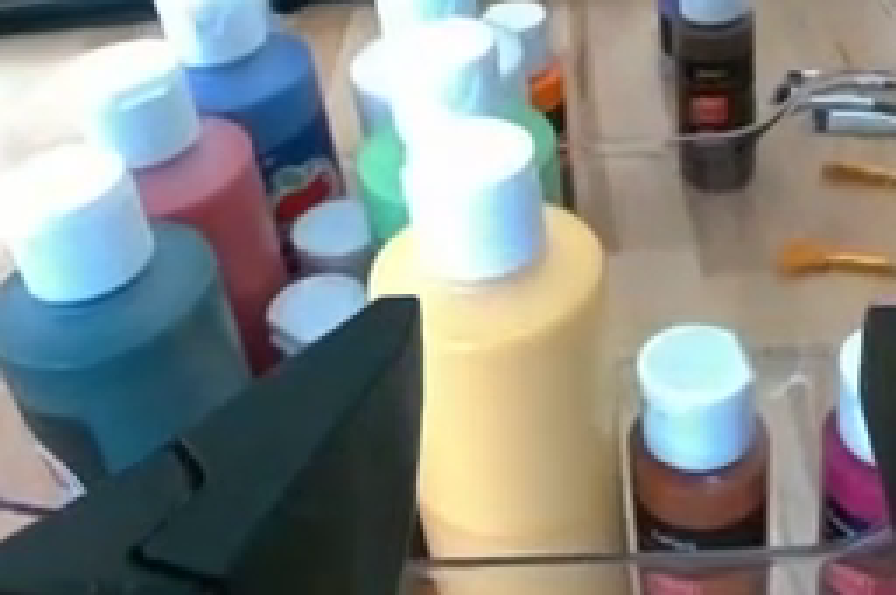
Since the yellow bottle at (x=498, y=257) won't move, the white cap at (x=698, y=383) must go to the left in the image to meet it.
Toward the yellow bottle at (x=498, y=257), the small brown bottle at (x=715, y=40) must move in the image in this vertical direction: down.
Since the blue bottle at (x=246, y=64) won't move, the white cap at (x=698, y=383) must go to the left in the image to meet it.
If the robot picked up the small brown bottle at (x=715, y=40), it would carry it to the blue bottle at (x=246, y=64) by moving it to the left in the frame.
